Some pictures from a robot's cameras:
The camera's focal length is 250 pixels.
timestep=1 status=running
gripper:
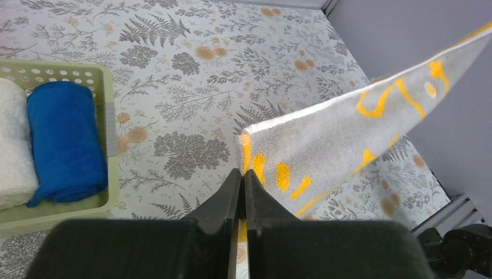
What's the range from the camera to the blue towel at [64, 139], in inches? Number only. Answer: 12.1
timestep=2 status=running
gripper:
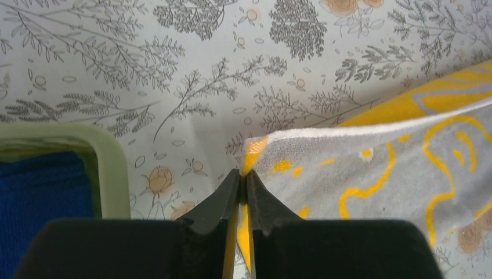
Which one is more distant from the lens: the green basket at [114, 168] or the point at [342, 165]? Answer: point at [342, 165]
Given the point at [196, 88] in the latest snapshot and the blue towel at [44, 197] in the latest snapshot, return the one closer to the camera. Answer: blue towel at [44, 197] in the latest snapshot
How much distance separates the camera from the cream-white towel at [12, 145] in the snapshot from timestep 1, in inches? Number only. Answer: 11.4
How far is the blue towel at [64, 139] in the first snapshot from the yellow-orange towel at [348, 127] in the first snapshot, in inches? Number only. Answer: 12.9
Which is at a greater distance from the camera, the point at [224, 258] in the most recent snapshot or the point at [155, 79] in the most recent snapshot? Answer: point at [155, 79] in the most recent snapshot
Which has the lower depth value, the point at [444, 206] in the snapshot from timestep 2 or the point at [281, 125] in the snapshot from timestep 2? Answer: point at [281, 125] in the snapshot from timestep 2
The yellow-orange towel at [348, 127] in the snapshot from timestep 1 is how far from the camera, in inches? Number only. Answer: 8.4
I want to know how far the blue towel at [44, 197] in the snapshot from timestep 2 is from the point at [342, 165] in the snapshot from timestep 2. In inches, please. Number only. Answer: 8.7
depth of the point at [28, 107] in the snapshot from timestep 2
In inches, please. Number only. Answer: 6.4
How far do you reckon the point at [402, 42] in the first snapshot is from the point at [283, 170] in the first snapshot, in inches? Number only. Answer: 29.9
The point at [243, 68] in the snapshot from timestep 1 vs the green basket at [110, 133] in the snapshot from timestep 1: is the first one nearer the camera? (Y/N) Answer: N.
